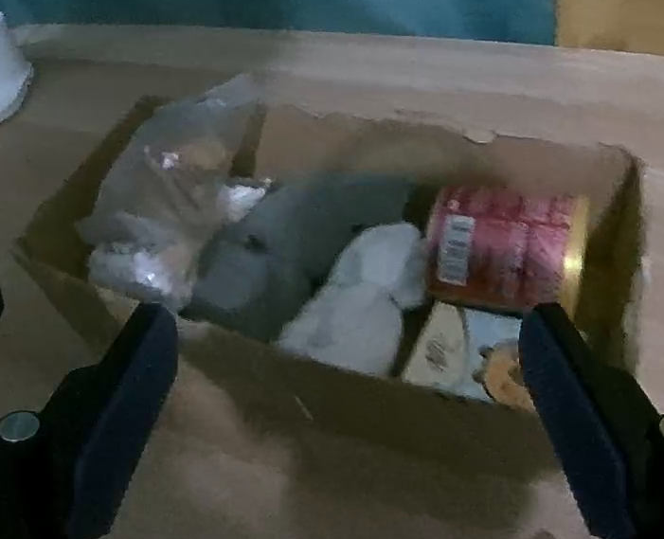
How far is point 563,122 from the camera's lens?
33.4 centimetres

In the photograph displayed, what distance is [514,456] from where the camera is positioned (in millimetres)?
182

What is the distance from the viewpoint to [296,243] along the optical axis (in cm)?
24.8

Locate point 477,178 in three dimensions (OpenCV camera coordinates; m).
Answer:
(0.064, -0.039, 0.247)

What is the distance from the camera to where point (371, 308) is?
231mm

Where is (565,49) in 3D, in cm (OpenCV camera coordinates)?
(17.6, -15.9, 38.7)

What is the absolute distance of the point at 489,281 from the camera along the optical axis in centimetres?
21.5

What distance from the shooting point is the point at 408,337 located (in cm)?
24.3

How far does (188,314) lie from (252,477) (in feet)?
0.239

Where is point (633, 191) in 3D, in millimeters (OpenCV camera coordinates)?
(123, -27, 213)

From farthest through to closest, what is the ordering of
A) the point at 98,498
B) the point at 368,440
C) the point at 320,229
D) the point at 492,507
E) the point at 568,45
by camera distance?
the point at 568,45
the point at 320,229
the point at 368,440
the point at 492,507
the point at 98,498

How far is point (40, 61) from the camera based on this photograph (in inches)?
20.19

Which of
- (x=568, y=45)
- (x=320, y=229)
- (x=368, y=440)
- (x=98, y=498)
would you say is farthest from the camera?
(x=568, y=45)

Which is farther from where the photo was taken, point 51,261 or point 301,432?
point 51,261

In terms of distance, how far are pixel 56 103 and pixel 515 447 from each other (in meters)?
0.449

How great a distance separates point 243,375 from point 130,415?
0.404ft

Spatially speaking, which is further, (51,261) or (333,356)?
(51,261)

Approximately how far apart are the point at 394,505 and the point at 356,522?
0.051 feet

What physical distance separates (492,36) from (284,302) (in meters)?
0.291

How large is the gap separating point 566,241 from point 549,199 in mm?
22

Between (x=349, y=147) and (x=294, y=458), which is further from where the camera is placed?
(x=349, y=147)

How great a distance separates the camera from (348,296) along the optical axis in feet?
0.775

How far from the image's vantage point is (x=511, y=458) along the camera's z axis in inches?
7.32
